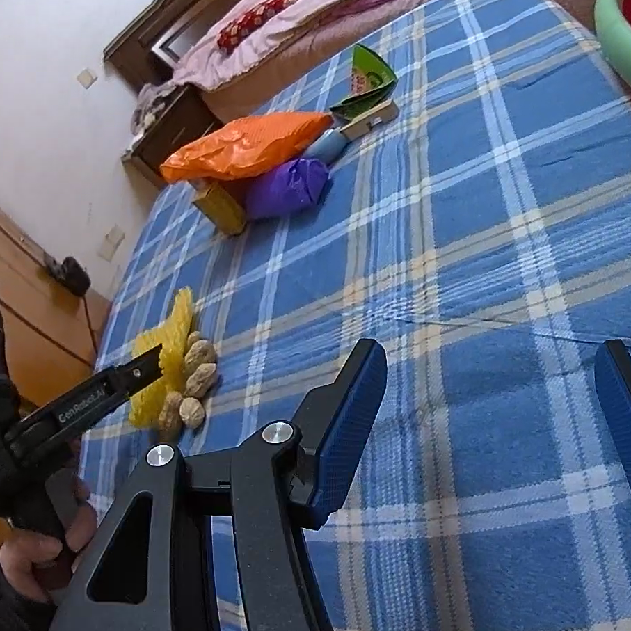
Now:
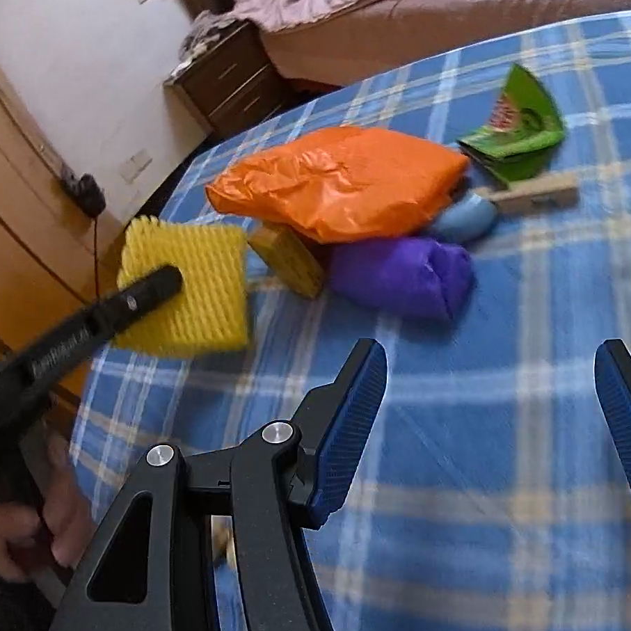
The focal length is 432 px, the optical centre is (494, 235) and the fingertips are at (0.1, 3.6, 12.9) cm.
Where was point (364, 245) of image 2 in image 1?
[261, 177]
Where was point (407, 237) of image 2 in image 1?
[284, 162]
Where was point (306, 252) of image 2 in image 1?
[230, 198]
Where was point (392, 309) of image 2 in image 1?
[283, 213]
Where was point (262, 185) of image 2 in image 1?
[194, 155]
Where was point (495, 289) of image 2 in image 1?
[342, 181]
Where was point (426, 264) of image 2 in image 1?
[292, 170]
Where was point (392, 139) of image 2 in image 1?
[280, 115]
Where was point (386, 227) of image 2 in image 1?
[270, 158]
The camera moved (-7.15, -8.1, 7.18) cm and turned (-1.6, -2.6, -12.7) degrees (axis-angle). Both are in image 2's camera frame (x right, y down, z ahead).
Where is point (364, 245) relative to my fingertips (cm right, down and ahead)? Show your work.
Match in image 1: (261, 177)
Lens distortion: too large to triangulate
Depth by eye ~ 18.4 cm
Right of the camera ~ -5.7 cm
Down from the camera ~ 0.4 cm
Offset = (right, down, depth) - fingertips = (-5.7, 0.4, 18.4) - (0.1, 3.6, 12.9) = (-5.8, -3.2, 5.5) cm
If I closed now, would that point be between the fingertips? no
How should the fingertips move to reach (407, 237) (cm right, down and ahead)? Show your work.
Match in image 1: (284, 162)
Lens distortion: too large to triangulate
Depth by eye ~ 18.3 cm
Right of the camera = (x - centre x) * depth / focal length = (407 - 494) * 18.3 / 432 = -3.7 cm
Down from the camera = (y - centre y) * depth / focal length = (237 - 235) * 18.3 / 432 = 0.1 cm
Offset = (right, down, depth) - fingertips = (-3.7, 0.1, 18.3) - (0.1, 3.6, 12.9) = (-3.8, -3.5, 5.4) cm
If I closed now, would that point be between the fingertips? no
